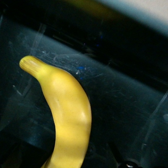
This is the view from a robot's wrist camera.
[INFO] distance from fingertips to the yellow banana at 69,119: 48 millimeters
